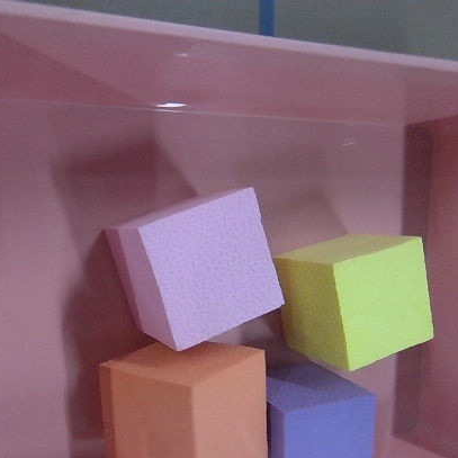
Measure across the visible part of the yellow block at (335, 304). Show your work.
True span: about 8.3 cm
Opposite edges: (282, 312), (426, 291)
Apparent span = sqrt((426 - 282)^2 + (312 - 291)^2) = 146 px
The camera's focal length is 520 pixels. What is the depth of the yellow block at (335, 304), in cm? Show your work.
Distance = focal length * true span / apparent span = 520 * 8.3 / 146 = 29.6 cm
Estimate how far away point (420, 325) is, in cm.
30.0
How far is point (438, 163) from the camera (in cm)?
36.8
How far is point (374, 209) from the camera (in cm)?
35.5
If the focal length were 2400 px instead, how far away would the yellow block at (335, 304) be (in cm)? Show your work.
Distance = focal length * true span / apparent span = 2400 * 8.3 / 146 = 136.4 cm
